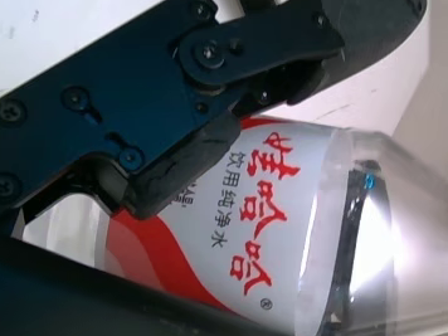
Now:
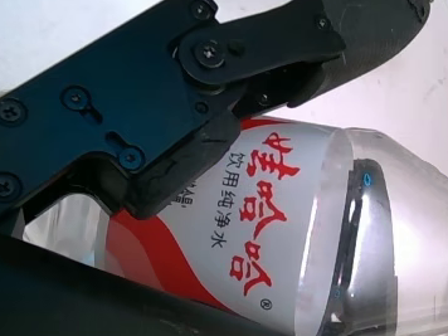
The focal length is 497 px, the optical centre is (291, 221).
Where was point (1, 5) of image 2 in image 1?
out of view
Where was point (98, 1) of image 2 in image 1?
out of view
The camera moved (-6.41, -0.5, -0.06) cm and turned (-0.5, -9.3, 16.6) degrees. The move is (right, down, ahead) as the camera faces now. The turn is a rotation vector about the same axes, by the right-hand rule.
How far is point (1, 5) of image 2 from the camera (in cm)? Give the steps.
Match in image 1: out of view, so can't triangulate
Depth by eye ≈ 17.3 cm
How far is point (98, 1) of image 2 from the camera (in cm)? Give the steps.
Match in image 1: out of view, so can't triangulate
Depth by eye ≈ 20.7 cm
